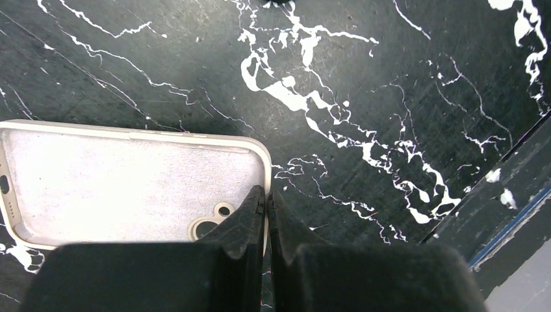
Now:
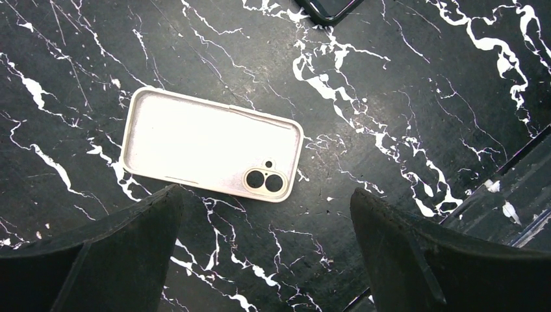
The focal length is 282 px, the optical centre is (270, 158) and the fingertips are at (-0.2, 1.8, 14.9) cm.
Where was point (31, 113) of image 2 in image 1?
out of view
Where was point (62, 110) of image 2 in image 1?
out of view
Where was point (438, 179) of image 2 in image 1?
[435, 182]
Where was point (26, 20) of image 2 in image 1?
out of view
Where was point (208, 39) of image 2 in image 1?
[99, 48]
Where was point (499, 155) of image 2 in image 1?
[504, 142]
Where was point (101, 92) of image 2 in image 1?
out of view
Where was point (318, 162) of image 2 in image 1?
[293, 192]
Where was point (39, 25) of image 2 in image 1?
out of view
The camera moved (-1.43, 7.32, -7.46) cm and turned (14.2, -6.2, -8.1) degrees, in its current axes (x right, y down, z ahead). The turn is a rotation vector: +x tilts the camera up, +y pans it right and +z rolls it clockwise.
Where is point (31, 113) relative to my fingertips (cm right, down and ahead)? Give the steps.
Match in image 1: out of view, so can't triangulate
Depth by eye ~ 24.0 cm
Right of the camera ~ -20.7 cm
Down from the camera ~ -3.9 cm
Offset = (right, down, depth) - fingertips = (-20.7, -3.9, 24.0) - (-0.2, 1.8, 14.9) = (-20.5, -5.7, 9.1) cm
Between the fingers? no
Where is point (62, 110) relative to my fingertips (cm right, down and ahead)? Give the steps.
Match in image 1: out of view, so can't triangulate
Depth by eye ~ 24.1 cm
Right of the camera ~ -18.1 cm
Down from the camera ~ -4.2 cm
Offset = (right, down, depth) - fingertips = (-18.1, -4.2, 24.1) - (-0.2, 1.8, 14.9) = (-17.9, -6.0, 9.2) cm
Between the fingers? no
